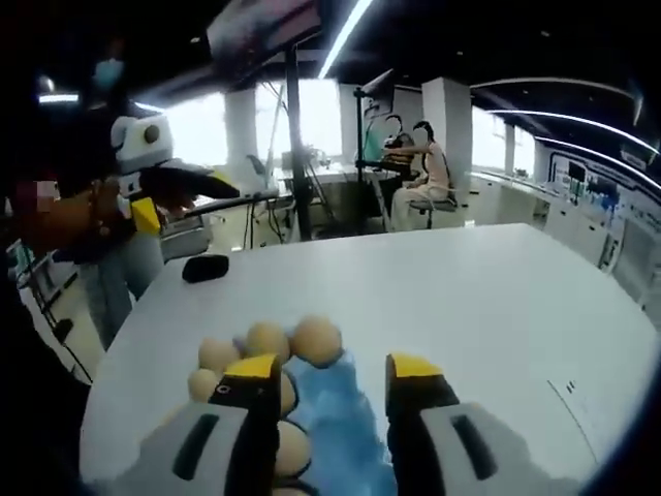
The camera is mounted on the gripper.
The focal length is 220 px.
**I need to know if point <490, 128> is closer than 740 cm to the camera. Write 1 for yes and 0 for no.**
1

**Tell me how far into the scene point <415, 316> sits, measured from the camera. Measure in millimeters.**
About 261 mm from the camera.

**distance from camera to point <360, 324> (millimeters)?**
257 mm from the camera.

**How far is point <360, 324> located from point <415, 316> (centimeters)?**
About 7.3 cm, straight-line.

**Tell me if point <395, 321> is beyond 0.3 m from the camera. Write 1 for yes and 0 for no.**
0

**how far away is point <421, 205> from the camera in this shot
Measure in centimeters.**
183.0 cm from the camera.

